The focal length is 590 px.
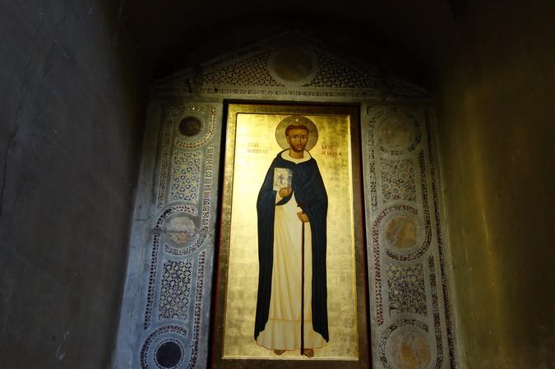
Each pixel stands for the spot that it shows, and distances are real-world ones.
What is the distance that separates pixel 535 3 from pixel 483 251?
152cm

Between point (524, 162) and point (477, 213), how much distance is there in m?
0.74

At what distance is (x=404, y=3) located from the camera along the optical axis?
4543mm

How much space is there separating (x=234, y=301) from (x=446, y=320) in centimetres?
152

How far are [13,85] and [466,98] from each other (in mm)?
2870

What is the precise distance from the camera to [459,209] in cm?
416

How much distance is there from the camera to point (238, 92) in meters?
4.84

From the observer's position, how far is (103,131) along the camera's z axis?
12.1ft

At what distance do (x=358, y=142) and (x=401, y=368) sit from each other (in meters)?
1.75

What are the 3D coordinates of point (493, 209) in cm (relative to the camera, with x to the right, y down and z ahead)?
(132, 16, 354)

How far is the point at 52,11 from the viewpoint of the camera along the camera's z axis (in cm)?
291

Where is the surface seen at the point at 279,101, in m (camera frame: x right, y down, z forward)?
(0.02, -0.68, 4.83)

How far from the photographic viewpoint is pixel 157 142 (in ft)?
15.3

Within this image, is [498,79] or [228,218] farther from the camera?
[228,218]

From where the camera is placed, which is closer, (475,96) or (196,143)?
(475,96)

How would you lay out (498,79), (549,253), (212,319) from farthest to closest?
(212,319) > (498,79) > (549,253)

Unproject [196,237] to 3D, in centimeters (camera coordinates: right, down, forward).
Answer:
(-60, 39, 437)

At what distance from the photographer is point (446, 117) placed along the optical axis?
14.8 ft

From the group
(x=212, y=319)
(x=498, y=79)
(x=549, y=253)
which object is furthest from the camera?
(x=212, y=319)

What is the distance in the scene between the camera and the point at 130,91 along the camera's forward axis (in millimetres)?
4294

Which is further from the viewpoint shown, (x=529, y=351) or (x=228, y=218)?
(x=228, y=218)

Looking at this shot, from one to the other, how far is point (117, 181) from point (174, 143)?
2.53 feet

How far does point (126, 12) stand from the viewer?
4037 millimetres
